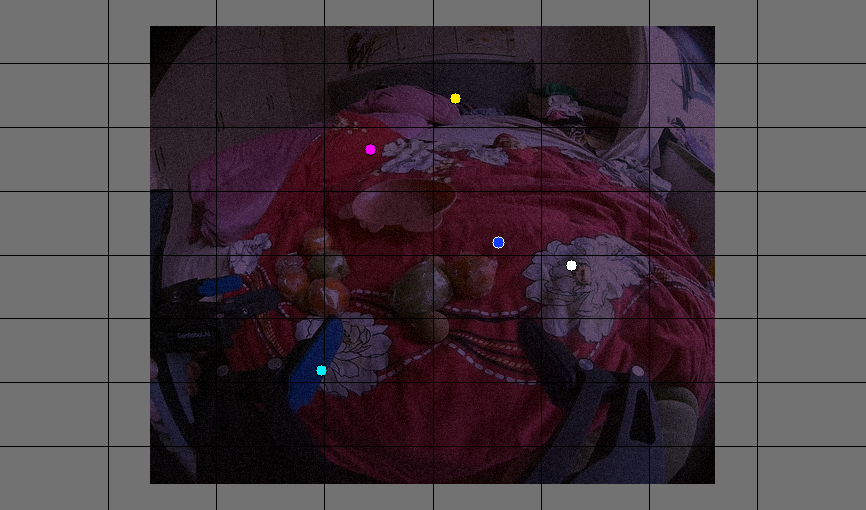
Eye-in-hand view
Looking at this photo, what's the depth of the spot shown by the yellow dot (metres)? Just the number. 1.604
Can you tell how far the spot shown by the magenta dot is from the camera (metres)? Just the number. 0.528
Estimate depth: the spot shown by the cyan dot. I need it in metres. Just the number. 0.080
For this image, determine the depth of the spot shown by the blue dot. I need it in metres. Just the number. 0.227
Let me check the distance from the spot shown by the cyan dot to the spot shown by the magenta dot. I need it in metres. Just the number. 0.581
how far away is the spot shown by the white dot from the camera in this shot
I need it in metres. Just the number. 0.179
